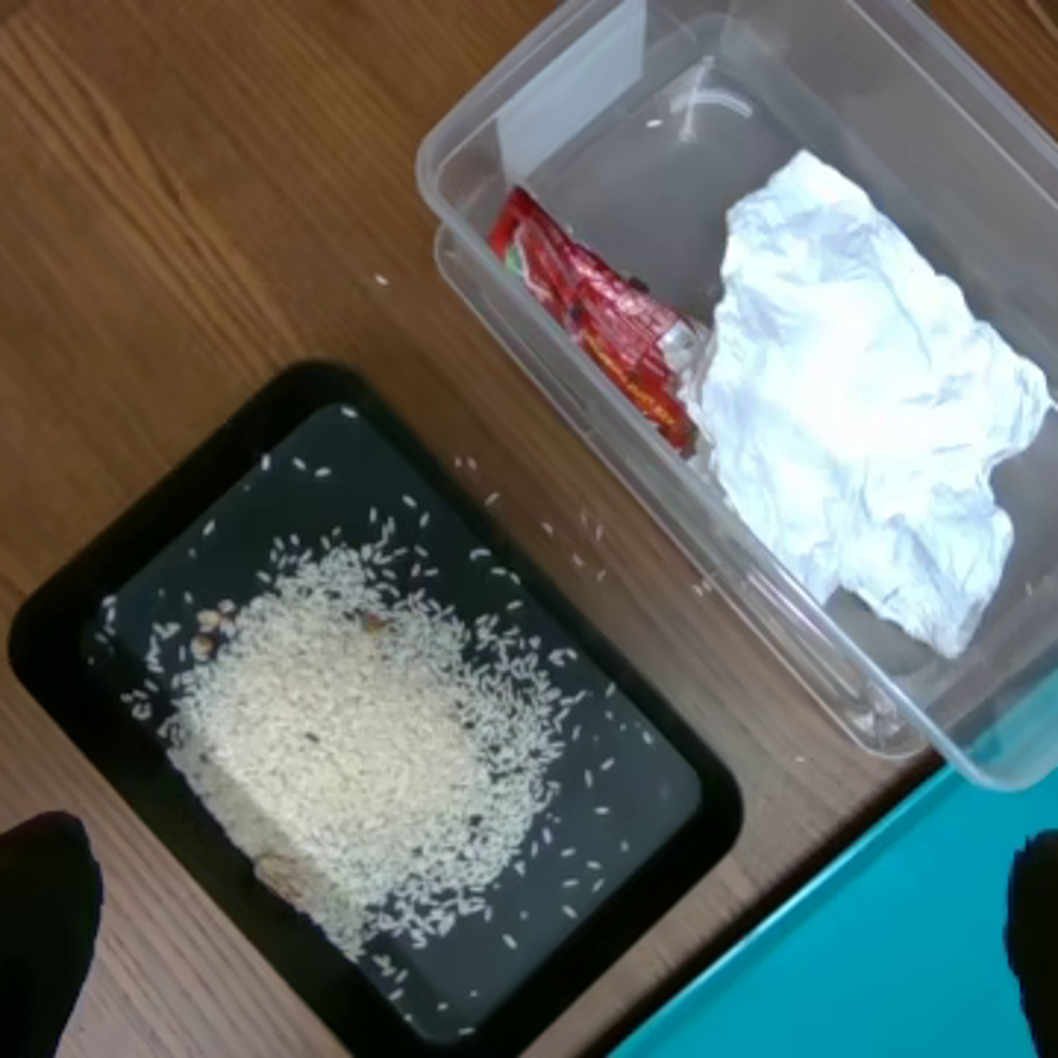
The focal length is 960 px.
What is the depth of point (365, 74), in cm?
45.6
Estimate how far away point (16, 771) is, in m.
0.418
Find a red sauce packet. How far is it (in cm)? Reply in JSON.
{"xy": [624, 327], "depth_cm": 42.7}
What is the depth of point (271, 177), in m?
0.450
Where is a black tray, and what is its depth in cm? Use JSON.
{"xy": [459, 997], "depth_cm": 41.4}
